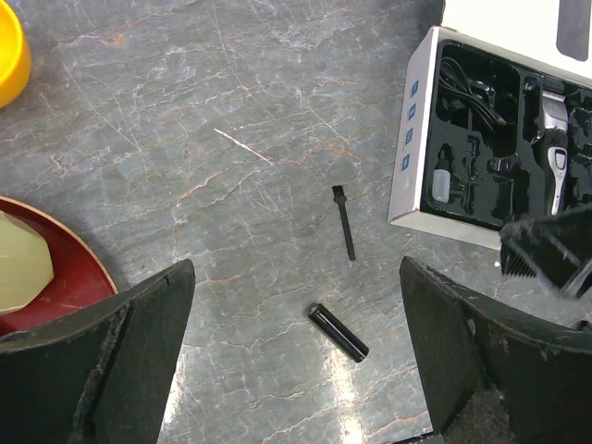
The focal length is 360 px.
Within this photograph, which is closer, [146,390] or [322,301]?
[146,390]

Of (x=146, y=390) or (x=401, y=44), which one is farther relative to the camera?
(x=401, y=44)

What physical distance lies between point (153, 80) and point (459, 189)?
1.070ft

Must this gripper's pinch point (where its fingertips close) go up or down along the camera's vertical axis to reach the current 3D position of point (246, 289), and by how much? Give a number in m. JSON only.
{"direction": "down", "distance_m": 0.045}

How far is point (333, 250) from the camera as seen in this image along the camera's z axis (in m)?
0.371

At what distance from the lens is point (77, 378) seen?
71mm

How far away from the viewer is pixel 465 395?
3.59 inches

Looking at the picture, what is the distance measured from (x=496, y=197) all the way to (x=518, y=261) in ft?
0.297

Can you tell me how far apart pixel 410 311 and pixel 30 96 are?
390 mm

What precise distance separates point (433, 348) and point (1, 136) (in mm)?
397

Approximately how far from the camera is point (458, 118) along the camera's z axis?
0.398 meters

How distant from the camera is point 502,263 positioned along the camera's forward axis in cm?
30.2

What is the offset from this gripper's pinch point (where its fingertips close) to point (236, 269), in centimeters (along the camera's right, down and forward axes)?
(-6.0, 2.6, 19.8)

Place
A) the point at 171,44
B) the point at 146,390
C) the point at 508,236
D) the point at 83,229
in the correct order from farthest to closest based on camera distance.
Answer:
1. the point at 171,44
2. the point at 83,229
3. the point at 508,236
4. the point at 146,390

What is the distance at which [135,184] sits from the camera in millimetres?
342

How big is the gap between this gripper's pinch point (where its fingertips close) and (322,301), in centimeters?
21.8

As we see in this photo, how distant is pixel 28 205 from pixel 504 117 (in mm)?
480

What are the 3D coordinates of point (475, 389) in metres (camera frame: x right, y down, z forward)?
(0.042, 0.040, 0.086)

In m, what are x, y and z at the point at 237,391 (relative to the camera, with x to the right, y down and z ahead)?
(-0.058, 0.153, 0.327)

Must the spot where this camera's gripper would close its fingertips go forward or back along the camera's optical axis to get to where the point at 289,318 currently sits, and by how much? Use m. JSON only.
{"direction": "forward", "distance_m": 0.199}

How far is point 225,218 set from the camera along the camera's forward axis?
13.95 inches

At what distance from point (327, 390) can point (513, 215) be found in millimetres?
256

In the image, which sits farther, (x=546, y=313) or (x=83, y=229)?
(x=546, y=313)

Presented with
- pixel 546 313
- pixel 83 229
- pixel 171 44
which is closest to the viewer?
pixel 83 229

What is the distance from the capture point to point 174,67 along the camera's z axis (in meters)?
0.372

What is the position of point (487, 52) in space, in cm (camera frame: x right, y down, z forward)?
(20.6, -19.0, 39.7)

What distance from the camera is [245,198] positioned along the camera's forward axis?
0.362m
